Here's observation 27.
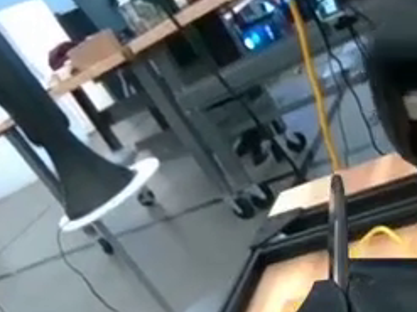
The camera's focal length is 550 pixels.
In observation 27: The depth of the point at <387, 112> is 0.18 m.
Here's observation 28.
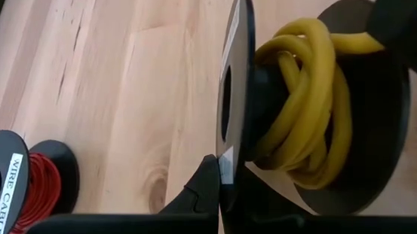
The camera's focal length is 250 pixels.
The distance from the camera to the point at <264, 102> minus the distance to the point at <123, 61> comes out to -0.08 m.
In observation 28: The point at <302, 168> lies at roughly 0.09 m from the camera.
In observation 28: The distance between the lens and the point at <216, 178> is 0.08 m.
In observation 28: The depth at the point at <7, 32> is 0.24 m.
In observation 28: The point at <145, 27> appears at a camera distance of 0.17 m.
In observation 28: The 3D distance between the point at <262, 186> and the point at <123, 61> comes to 0.13 m.
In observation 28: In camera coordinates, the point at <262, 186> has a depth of 0.07 m.
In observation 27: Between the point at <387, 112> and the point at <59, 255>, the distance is 3.90 m.
